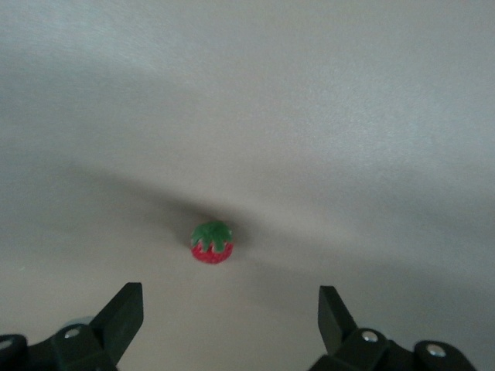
[INFO] planar TCP move to the strawberry at pixel (212, 243): left by 1.5 cm / up by 2.2 cm
[INFO] TCP advance needed to reach the strawberry at pixel (212, 243): 4.0 cm
